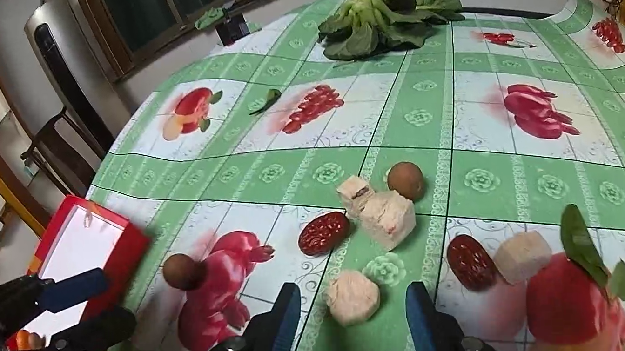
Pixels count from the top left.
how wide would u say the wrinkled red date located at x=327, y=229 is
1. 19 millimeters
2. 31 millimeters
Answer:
1
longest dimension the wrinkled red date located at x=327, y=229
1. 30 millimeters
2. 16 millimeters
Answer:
1
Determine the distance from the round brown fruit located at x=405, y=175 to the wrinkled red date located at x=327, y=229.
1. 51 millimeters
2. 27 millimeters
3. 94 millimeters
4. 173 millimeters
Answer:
1
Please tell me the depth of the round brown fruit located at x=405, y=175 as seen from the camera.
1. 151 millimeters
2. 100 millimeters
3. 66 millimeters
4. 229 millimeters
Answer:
1
